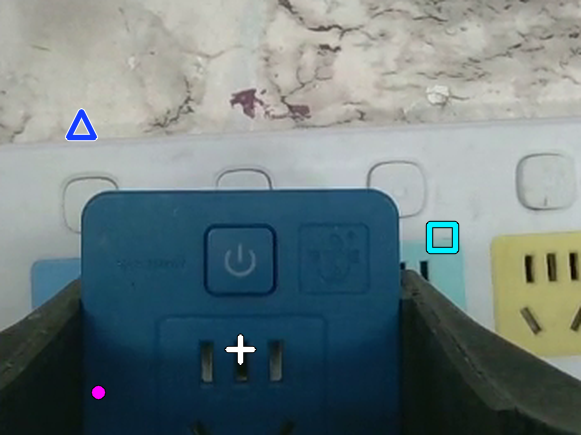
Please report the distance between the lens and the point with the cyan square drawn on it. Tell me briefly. Looks like 17.9 centimetres.
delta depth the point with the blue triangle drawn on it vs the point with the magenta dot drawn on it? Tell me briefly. About 8.7 centimetres further away.
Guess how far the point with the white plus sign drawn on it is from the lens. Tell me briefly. 12.4 centimetres, roughly.
